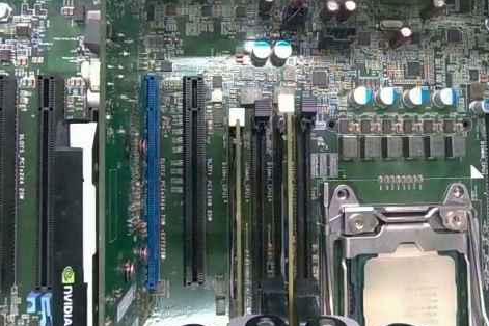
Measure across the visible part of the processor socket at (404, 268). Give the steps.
Physical size ≈ 7.5 cm
Edge pixels: (323, 268), (482, 268)
Size in pixels = 482 - 323 = 159 px
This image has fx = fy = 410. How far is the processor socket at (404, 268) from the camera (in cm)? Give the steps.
Distance from the camera = focal length · physical size / size in pixels = 410 · 7.5 / 159 = 19.3 cm
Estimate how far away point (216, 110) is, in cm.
18.6
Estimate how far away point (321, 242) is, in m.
0.19
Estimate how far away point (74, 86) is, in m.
0.18
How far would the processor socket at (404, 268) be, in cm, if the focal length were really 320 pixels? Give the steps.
Distance from the camera = focal length · physical size / size in pixels = 320 · 7.5 / 159 = 15.1 cm
